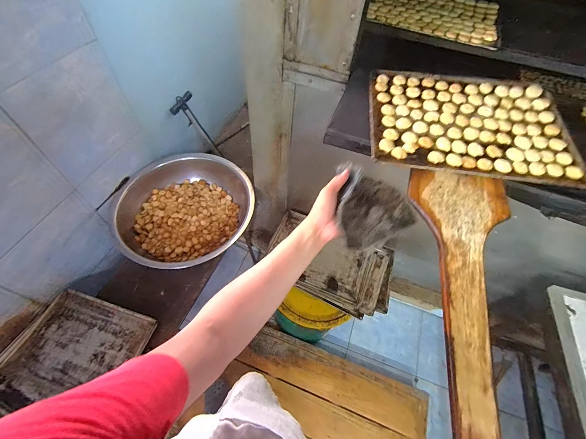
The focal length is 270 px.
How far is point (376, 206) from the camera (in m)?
0.51
